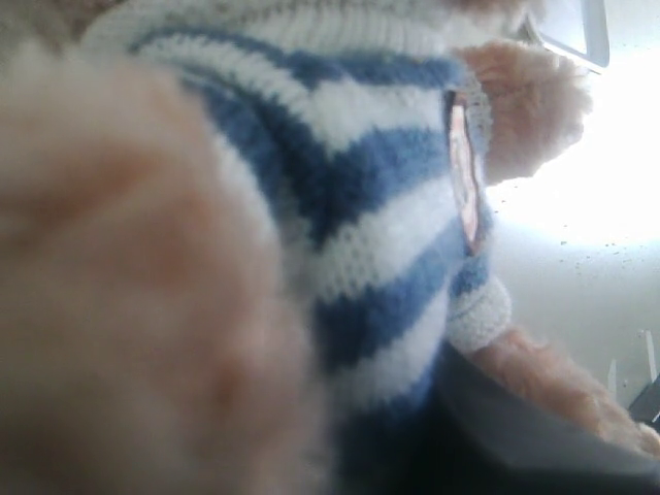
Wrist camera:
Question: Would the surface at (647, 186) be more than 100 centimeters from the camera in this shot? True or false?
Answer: False.

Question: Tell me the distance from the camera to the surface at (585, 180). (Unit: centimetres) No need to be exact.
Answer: I'd estimate 44 centimeters.

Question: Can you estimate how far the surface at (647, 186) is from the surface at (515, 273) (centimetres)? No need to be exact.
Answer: My estimate is 33 centimeters.

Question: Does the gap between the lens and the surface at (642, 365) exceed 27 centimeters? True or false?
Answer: True.

